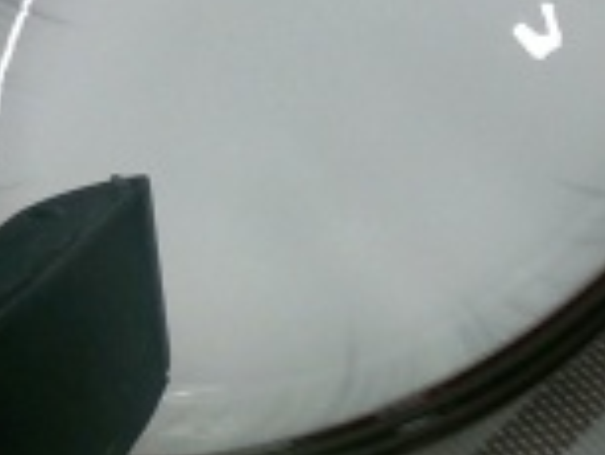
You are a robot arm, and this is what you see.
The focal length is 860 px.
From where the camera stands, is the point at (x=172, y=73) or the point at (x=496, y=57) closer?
point at (x=496, y=57)

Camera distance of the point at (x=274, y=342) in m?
0.178

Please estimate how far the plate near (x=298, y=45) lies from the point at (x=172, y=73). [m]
0.032

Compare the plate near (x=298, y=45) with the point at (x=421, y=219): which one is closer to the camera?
point at (x=421, y=219)

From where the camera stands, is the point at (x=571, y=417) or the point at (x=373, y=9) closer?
point at (x=571, y=417)

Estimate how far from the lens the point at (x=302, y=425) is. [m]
0.161

